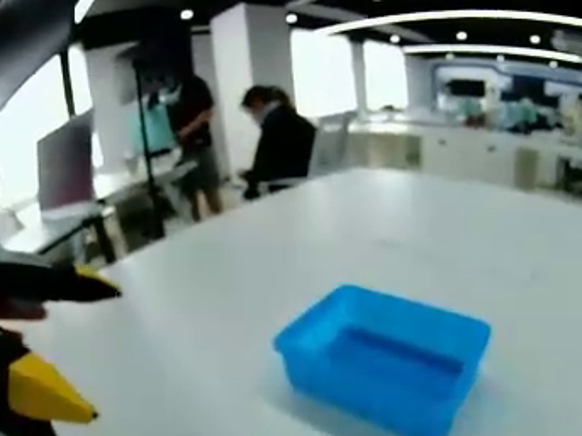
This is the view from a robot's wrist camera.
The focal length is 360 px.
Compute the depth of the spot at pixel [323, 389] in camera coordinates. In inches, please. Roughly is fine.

11

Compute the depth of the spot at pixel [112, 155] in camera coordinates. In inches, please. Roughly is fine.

151

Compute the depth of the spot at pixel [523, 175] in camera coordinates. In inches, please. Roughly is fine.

94

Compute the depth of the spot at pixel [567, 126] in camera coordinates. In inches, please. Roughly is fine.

144

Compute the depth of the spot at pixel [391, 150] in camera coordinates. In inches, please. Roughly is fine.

145

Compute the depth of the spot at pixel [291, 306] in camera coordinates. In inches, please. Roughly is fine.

18

